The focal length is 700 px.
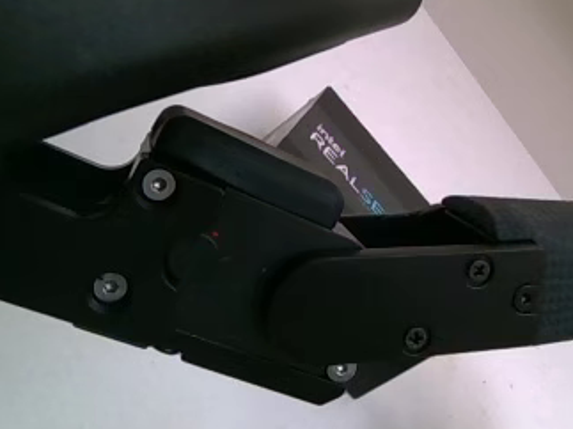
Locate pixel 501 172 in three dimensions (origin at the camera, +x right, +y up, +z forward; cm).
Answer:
(15.3, 3.0, 48.4)

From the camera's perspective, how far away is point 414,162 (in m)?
0.385

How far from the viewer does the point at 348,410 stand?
230 millimetres

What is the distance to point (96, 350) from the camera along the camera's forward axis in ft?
0.584

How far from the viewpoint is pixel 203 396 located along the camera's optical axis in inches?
7.59

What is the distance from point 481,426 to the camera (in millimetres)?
280

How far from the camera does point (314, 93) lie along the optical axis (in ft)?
1.125

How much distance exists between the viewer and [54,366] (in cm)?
16.8

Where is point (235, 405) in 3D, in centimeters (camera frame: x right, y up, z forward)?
(-1.4, -5.2, 19.9)

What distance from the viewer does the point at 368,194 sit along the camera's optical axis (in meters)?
0.260

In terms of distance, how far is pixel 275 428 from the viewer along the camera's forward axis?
0.673 feet

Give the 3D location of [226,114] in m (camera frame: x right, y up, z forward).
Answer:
(-0.024, 0.041, 0.284)
